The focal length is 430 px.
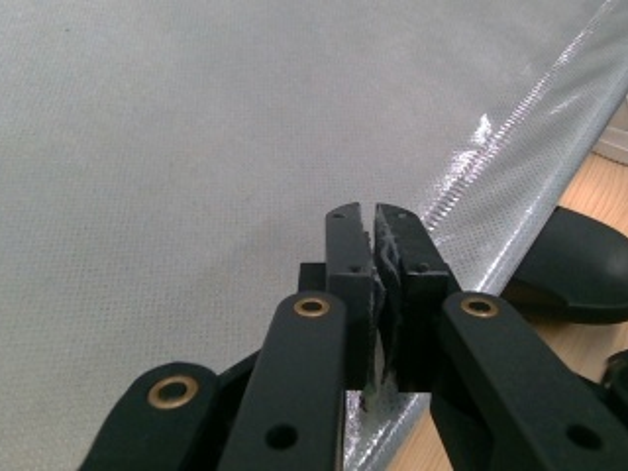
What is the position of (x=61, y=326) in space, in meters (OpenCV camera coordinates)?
(-0.073, 0.026, 0.124)

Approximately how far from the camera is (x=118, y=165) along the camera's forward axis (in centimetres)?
14.7

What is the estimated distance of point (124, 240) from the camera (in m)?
0.136

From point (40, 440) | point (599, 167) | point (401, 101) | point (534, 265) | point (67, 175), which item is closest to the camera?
point (40, 440)

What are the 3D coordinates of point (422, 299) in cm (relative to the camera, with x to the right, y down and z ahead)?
(2.1, 1.2, 8.0)

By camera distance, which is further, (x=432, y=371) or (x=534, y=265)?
(x=534, y=265)

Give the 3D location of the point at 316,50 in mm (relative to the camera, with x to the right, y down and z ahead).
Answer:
(1, -76, 175)

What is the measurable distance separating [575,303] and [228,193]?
0.244m

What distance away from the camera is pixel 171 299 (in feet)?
0.429

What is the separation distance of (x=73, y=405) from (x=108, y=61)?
12.2 cm

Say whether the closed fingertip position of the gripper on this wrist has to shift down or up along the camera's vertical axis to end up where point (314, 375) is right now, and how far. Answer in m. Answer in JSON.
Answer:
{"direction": "down", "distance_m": 0.018}

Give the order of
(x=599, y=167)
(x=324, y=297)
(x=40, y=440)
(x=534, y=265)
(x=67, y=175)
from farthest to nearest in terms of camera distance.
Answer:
(x=599, y=167)
(x=534, y=265)
(x=67, y=175)
(x=40, y=440)
(x=324, y=297)

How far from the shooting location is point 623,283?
28.1cm

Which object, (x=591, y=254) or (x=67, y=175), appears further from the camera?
(x=591, y=254)

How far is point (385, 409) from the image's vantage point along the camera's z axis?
0.086 metres

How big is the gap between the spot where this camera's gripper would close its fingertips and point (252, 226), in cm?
4.6

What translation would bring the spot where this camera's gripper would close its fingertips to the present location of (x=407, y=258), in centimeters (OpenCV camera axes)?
(0.5, 0.2, -2.8)

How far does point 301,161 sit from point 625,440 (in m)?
0.125

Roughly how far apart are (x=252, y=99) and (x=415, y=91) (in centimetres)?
6.4

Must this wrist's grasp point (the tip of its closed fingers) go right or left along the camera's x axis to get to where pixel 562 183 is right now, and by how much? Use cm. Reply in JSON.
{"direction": "right", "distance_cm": 6.2}

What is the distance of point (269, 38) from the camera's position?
0.577 feet

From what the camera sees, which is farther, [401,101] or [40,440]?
[401,101]

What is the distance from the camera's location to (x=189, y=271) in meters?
0.134

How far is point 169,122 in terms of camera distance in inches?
6.12

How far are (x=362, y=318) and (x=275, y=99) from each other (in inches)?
4.34

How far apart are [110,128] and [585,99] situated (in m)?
0.167

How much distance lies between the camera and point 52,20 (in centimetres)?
16.8
